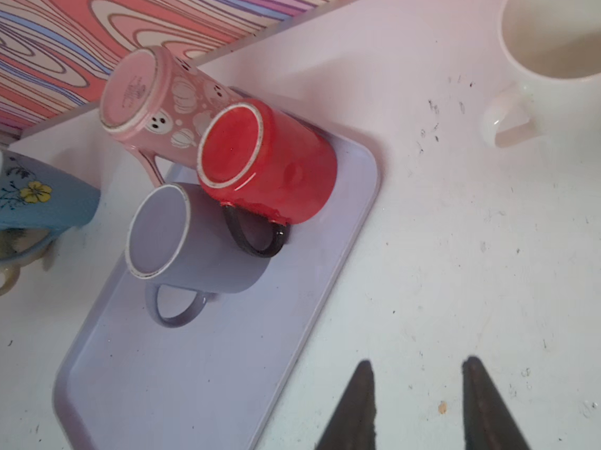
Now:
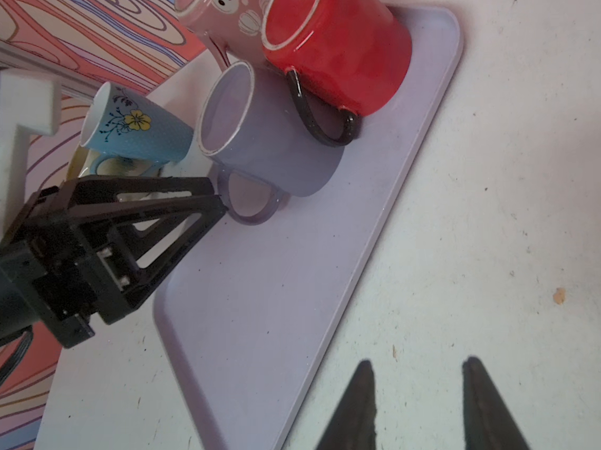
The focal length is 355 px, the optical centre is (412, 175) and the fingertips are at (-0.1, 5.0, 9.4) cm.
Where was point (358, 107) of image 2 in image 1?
[287, 220]
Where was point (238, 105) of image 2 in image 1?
[173, 236]
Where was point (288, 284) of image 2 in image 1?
[213, 381]
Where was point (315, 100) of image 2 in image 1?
[246, 217]
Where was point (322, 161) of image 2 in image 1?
[249, 267]
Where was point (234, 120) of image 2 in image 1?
[169, 249]
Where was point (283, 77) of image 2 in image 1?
[218, 204]
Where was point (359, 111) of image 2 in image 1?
[288, 222]
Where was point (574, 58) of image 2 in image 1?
[461, 214]
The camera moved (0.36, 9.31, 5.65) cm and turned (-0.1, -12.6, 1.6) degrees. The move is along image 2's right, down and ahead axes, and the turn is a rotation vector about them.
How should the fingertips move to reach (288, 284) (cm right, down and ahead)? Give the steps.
In image 1: (213, 381)
Lens distortion: small, but non-square pixels can throw off triangulation
Depth by eye ≈ 30.1 cm
Right of the camera ≈ -10.5 cm
Down from the camera ≈ 8.6 cm
Offset = (right, down, depth) - fingertips = (-10.5, 8.6, 30.1) - (-0.1, 5.0, 9.4) = (-10.4, 3.6, 20.7) cm
Between the fingers? no
